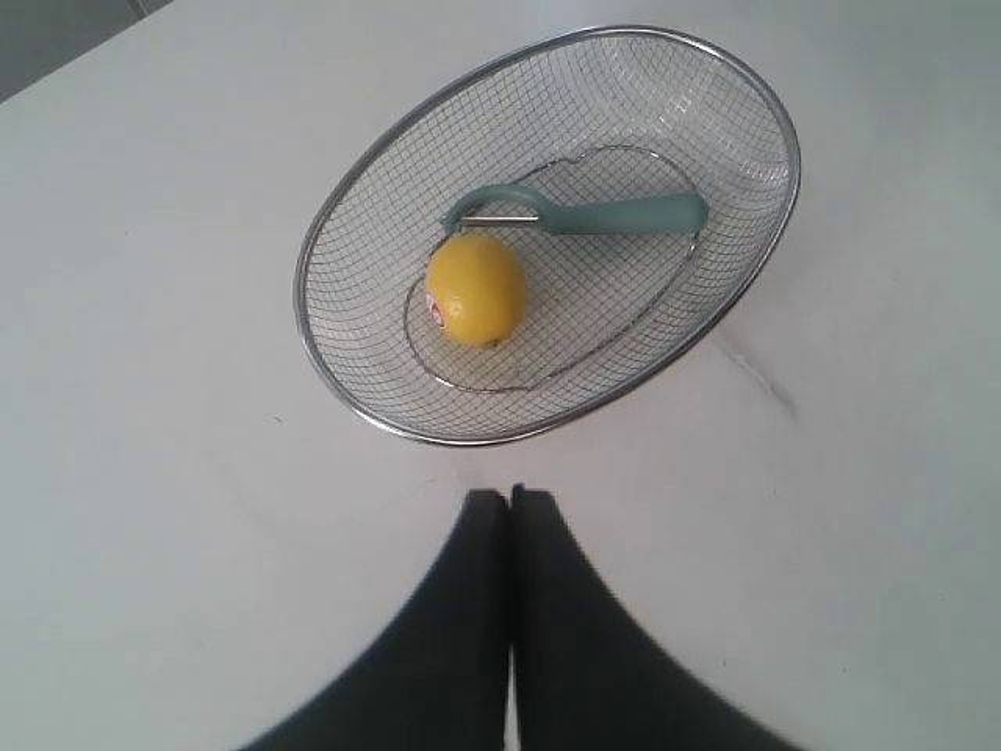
* **estimated width of the lemon:** 5.6 centimeters
